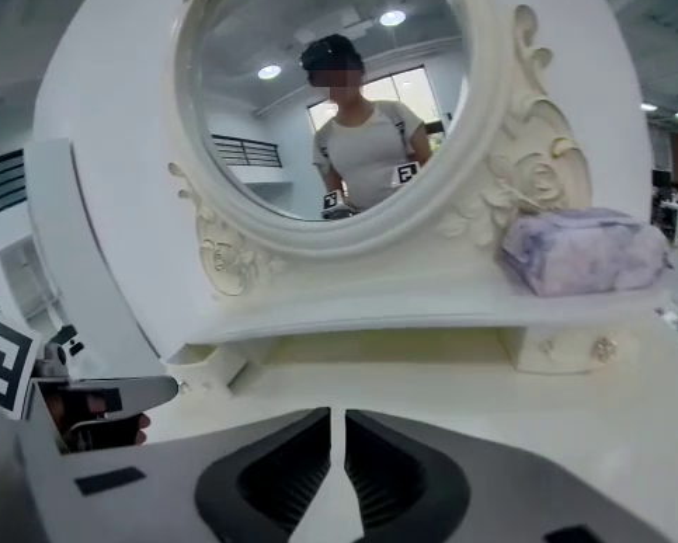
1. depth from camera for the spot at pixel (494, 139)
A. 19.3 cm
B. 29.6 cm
A
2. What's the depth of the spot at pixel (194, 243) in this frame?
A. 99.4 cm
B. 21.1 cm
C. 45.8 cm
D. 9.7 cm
C
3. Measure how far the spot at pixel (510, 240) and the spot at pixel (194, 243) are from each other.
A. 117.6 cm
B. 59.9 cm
B
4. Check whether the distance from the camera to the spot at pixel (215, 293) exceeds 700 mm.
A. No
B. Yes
A
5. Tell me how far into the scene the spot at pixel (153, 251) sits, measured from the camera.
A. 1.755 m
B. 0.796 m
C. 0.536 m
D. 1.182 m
C
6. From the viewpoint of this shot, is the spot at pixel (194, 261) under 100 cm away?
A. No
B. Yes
B
